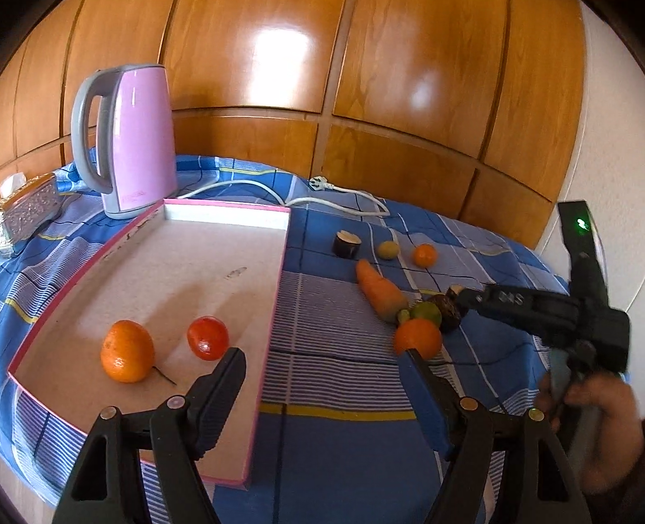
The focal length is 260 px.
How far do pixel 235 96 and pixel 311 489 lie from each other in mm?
593

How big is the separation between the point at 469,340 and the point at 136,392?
29.0 centimetres

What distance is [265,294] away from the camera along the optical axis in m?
0.217

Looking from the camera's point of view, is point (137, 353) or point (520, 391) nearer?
point (137, 353)

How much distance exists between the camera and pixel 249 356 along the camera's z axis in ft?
0.526

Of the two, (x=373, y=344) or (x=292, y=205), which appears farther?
(x=292, y=205)

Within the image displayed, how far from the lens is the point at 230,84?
15.95 inches

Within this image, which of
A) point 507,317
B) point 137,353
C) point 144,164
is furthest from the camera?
point 144,164

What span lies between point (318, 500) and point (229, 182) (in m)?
0.470

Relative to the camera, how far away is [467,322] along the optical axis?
9.66 inches

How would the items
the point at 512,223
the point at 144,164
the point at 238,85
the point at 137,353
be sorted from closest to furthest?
the point at 137,353 < the point at 144,164 < the point at 238,85 < the point at 512,223

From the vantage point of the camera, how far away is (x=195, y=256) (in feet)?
0.809

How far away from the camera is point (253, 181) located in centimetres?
46.3

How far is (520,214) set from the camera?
58.3 centimetres

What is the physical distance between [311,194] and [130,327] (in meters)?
0.401

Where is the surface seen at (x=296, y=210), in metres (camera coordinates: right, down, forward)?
(-0.037, -0.074, 0.358)

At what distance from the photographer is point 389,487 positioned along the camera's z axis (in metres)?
0.096

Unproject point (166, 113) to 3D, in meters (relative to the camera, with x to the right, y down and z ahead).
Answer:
(-0.236, -0.234, 0.286)

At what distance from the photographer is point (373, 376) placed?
0.552 feet

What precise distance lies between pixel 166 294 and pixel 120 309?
1.83 inches

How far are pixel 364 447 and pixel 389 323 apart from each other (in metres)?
0.122

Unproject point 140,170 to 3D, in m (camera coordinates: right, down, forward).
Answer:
(-0.264, -0.141, 0.285)

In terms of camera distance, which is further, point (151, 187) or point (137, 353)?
point (151, 187)
